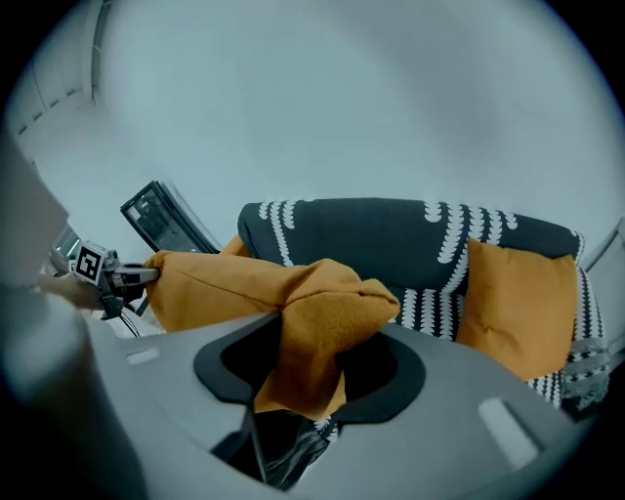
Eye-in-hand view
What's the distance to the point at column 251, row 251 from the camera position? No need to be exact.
Estimated at 72 centimetres.
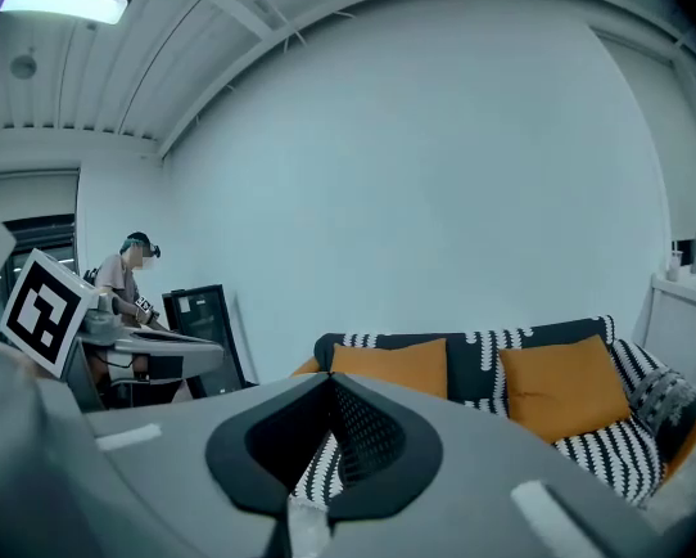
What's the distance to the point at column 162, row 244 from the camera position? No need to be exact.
Estimated at 161 centimetres.
